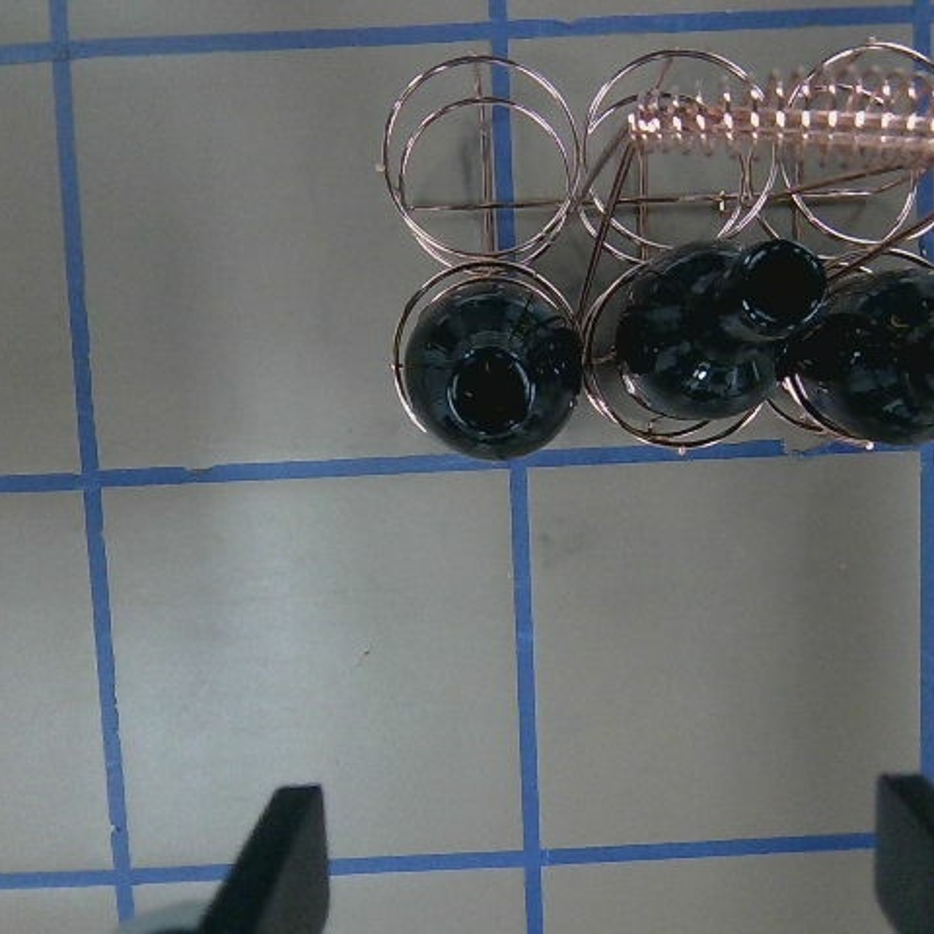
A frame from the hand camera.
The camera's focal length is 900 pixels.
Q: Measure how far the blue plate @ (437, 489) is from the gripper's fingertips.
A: This photo doesn't show any blue plate.
